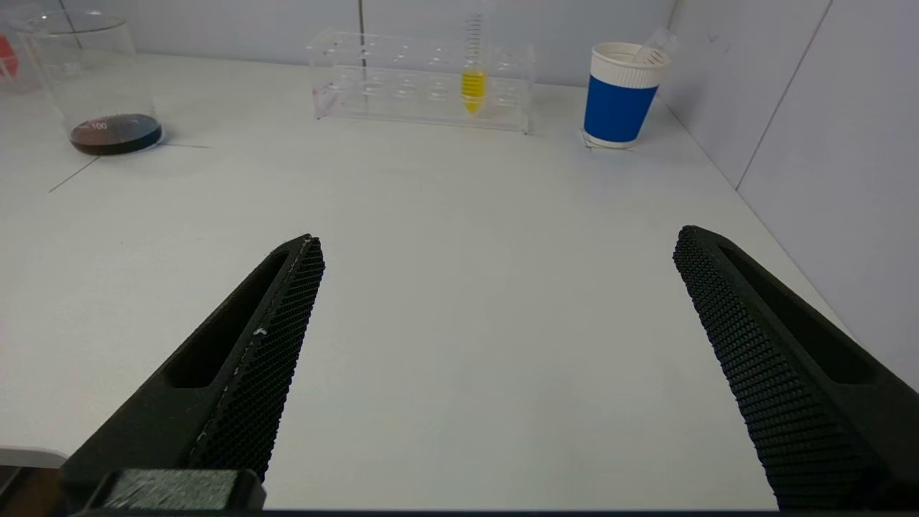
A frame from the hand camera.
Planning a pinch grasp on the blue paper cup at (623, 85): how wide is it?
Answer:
Best guess: 6.3 cm.
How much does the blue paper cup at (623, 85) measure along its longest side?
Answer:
About 11.1 cm.
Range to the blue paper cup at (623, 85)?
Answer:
Its depth is about 45.2 cm.
